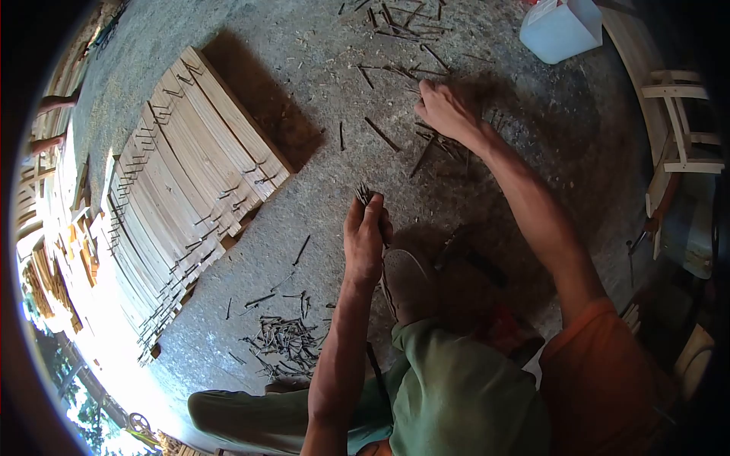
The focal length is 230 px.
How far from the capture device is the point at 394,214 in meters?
0.443

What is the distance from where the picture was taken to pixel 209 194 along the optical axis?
373 mm

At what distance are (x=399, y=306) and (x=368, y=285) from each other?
136 mm

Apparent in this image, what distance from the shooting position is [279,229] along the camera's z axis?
0.446 m

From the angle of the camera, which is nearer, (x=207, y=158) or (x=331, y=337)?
(x=331, y=337)

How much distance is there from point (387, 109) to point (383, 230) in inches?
8.76

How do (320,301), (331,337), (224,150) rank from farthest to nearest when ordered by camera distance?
1. (320,301)
2. (224,150)
3. (331,337)

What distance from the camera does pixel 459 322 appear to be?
0.470 meters

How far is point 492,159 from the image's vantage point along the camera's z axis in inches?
11.36

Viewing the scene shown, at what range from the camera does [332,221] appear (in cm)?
44.2

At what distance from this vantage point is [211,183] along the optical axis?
1.202ft

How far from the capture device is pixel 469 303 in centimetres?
46.9

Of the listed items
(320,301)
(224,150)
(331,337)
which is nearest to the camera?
(331,337)

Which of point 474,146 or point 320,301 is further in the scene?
point 320,301

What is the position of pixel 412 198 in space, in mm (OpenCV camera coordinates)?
(69, -56, 434)

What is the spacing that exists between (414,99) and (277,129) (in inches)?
10.32

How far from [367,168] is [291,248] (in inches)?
8.73

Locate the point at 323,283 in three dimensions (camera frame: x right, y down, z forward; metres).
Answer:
(-0.111, 0.117, 0.482)

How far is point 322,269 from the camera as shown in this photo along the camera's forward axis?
47.1 centimetres

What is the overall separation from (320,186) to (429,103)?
0.241 m

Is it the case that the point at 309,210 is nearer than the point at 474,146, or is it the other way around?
the point at 474,146

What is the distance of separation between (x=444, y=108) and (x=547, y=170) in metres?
0.321

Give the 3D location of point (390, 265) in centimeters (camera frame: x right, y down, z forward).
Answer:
(2.8, 6.7, 42.5)
